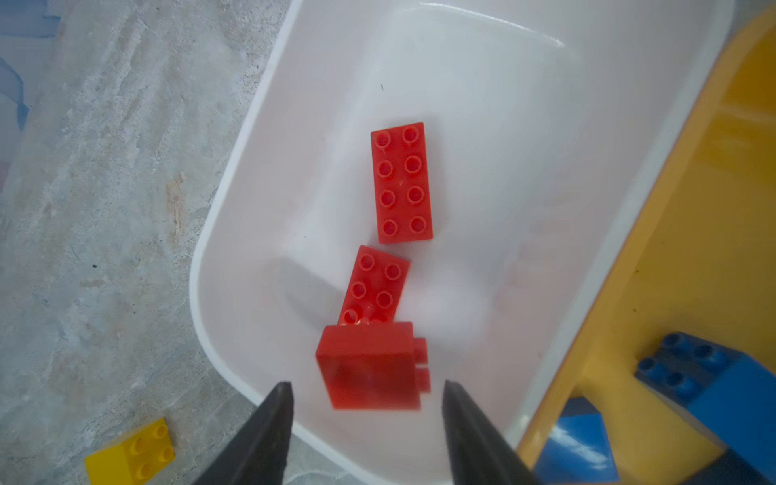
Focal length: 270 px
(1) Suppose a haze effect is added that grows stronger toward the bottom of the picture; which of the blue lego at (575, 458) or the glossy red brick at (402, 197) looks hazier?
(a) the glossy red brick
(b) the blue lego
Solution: (b) the blue lego
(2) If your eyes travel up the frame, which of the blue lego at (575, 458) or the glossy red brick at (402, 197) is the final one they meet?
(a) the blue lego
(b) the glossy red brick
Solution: (b) the glossy red brick
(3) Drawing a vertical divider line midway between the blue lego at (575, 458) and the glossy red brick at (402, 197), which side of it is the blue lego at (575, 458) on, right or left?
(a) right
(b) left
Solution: (a) right
